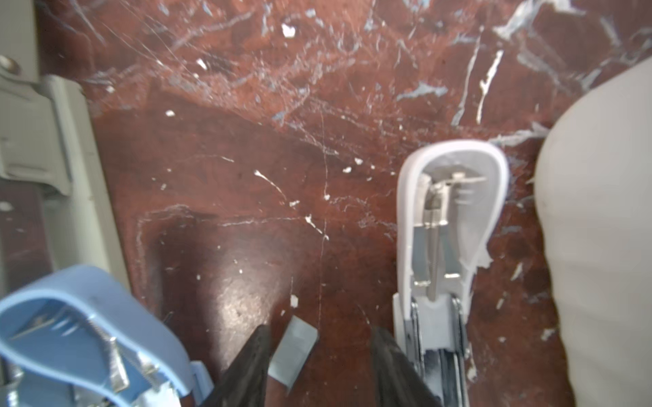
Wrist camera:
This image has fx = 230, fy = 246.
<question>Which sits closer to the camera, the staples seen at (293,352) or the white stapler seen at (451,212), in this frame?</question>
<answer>white stapler</answer>
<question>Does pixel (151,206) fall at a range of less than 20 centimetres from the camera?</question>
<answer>Yes</answer>
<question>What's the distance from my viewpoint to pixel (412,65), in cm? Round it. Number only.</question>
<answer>10</answer>
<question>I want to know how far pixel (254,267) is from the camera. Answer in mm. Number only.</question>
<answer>102</answer>
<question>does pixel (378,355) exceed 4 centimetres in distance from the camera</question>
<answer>Yes</answer>
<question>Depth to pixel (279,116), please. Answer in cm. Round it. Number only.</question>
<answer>10</answer>
